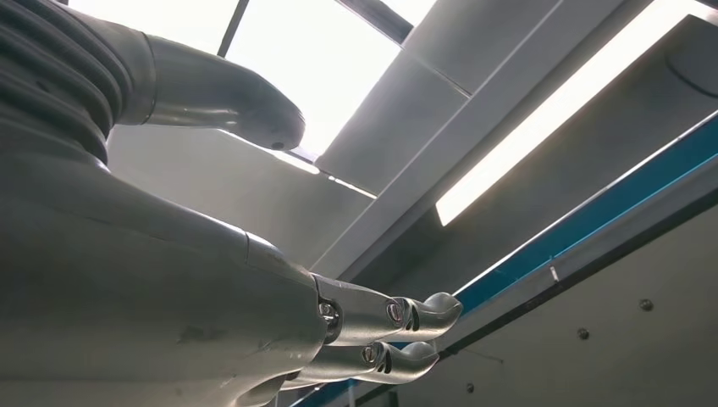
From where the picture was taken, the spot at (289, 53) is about 2.26 m away.
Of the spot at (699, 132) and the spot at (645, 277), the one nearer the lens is the spot at (699, 132).
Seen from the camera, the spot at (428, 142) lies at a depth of 2.48 m.
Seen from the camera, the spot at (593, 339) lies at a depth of 1.72 m.
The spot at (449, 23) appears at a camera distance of 2.07 m.
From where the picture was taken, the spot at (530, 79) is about 2.25 m away.
